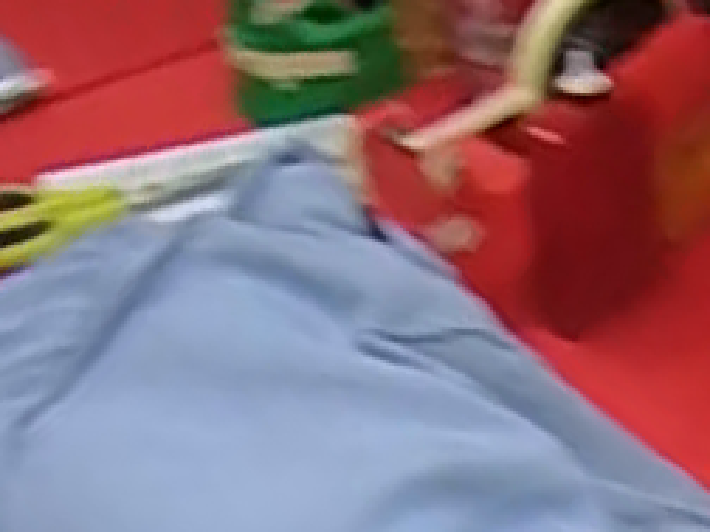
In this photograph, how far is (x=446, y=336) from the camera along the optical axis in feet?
1.932

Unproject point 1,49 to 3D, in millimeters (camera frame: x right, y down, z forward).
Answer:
(-202, -124, 964)

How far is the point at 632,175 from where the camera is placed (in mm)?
684

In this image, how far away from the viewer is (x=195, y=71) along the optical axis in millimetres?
999

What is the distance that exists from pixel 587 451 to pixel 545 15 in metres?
0.209

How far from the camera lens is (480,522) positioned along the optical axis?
1.654ft

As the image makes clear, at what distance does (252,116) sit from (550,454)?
1.297ft

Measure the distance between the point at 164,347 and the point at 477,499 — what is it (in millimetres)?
146

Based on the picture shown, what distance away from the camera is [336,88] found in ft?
2.925

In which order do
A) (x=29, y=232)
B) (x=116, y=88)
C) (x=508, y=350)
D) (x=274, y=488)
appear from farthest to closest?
(x=116, y=88) > (x=29, y=232) > (x=508, y=350) > (x=274, y=488)

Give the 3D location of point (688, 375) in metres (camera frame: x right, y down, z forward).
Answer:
(0.136, 0.045, 0.675)

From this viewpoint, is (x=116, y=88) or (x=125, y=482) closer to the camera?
(x=125, y=482)

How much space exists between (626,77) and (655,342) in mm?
111

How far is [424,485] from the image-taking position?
0.511m

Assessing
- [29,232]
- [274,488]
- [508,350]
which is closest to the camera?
[274,488]

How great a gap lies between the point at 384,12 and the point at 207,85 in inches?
5.89

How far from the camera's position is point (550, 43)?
0.690 metres

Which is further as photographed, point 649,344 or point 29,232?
point 29,232

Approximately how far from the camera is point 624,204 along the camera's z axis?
0.685m

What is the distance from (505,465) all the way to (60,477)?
153 mm

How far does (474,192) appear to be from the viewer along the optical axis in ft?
2.229

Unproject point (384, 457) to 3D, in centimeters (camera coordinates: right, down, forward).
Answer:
(0.9, 6.0, 52.3)

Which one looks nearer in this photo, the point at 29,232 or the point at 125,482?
the point at 125,482
